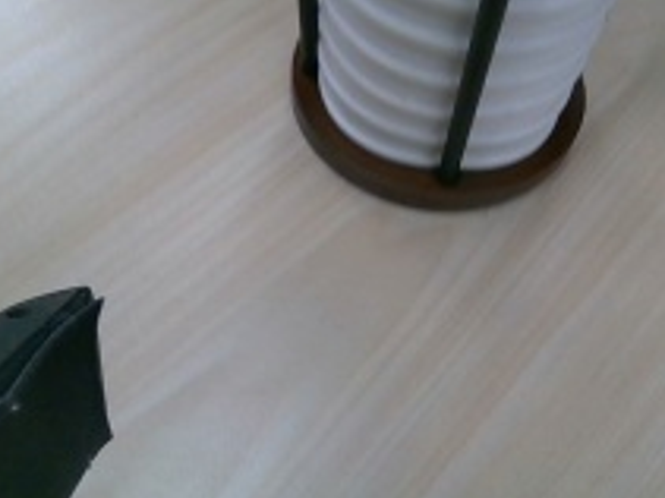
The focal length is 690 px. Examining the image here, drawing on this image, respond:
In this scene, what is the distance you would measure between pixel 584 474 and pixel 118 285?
15.2cm

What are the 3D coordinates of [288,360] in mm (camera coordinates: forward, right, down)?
(207, -13, 34)

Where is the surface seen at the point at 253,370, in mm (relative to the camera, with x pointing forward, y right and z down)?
(205, -24, 37)

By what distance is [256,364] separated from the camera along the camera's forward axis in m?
0.206

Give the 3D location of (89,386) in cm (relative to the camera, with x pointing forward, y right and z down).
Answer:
(9.0, -3.2, 1.8)

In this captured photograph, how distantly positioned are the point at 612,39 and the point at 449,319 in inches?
5.94

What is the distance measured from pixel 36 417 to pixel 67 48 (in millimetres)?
217

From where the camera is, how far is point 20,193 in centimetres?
22.8

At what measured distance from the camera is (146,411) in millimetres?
196

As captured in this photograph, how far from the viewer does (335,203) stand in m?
0.236

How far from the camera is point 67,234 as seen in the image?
0.222 m

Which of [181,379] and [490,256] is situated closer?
[181,379]

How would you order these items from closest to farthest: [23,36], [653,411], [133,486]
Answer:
[133,486], [653,411], [23,36]

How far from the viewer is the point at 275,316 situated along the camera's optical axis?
0.213 meters

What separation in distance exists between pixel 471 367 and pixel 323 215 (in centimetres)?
7.0

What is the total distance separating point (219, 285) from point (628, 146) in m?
0.160

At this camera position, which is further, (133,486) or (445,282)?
(445,282)

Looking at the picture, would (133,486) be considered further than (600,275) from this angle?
No

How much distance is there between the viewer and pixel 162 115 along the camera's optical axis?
0.249 meters

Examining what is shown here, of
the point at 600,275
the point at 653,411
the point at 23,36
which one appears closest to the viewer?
the point at 653,411

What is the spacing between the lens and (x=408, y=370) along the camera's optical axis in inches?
8.19

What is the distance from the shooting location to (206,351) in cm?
20.7

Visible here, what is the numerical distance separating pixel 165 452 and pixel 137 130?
11.5cm
